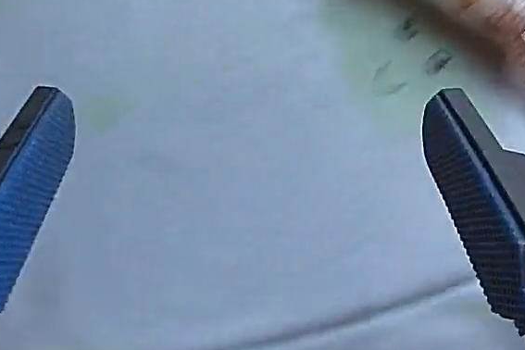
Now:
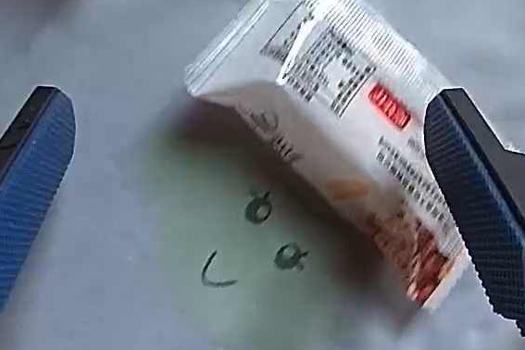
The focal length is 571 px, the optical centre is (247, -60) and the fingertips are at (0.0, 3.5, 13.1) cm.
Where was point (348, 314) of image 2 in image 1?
[491, 104]
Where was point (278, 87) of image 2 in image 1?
out of view
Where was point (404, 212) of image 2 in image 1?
[512, 6]
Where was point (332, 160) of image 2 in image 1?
out of view
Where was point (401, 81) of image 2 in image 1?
out of view
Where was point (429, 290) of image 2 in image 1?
out of view
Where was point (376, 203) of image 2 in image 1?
[491, 4]
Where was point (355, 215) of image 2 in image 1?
[476, 22]
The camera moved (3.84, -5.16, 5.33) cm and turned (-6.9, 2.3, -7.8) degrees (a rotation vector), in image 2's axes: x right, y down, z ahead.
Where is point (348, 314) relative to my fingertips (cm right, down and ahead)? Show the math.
Same point in image 1: (491, 104)
Lens distortion: too large to triangulate
Estimated depth ~ 11.9 cm
Right of the camera ~ 2.5 cm
Down from the camera ~ 9.4 cm
Offset = (right, down, depth) - fingertips = (2.5, 9.4, 11.9) - (0.0, 3.5, 13.1) = (2.5, 5.9, -1.2) cm
Would the fingertips close on that exact spot? no
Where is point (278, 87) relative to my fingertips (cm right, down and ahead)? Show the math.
Same point in image 1: out of view, so can't triangulate
Estimated depth ~ 12.3 cm
Right of the camera = (x - centre x) * depth / focal length = (278 - 247) * 12.3 / 571 = 0.7 cm
Down from the camera = (y - centre y) * depth / focal length = (87 - (-60)) * 12.3 / 571 = 3.2 cm
Offset = (right, down, depth) - fingertips = (0.7, 3.2, 12.3) - (0.0, 3.5, 13.1) = (0.7, -0.3, -0.8) cm
Would the fingertips close on that exact spot? yes
